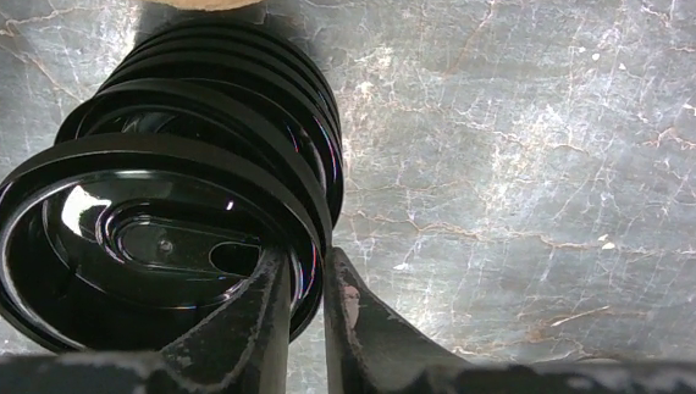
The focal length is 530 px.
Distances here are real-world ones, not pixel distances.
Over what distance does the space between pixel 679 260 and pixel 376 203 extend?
0.578 ft

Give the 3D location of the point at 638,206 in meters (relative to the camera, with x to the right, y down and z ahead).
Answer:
(0.144, 0.005, 0.273)

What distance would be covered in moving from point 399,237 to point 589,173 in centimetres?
9.4

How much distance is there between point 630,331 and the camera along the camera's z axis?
0.331m

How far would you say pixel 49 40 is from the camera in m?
0.190

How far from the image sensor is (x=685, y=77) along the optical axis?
23.3cm

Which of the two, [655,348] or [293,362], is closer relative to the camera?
[293,362]

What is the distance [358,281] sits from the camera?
117 mm

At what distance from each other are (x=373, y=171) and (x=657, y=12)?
0.425 ft

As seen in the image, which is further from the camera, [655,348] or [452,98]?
[655,348]

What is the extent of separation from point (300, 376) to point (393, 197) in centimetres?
13.9

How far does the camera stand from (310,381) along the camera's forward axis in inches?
12.82

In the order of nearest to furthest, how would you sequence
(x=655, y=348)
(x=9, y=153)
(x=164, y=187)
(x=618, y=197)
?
(x=164, y=187)
(x=9, y=153)
(x=618, y=197)
(x=655, y=348)

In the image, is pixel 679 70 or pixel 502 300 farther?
pixel 502 300

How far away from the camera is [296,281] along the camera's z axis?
0.154m

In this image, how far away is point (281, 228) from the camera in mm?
144

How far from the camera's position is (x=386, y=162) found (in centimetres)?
24.0

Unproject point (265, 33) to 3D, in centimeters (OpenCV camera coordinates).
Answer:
(-3.1, -6.0, 19.1)

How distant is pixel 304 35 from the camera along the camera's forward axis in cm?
20.2

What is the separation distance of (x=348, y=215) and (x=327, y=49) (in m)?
0.083

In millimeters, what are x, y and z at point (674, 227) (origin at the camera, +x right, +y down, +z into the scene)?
(169, 16, 284)

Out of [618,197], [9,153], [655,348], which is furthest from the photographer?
[655,348]

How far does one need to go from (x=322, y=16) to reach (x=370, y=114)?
46 millimetres
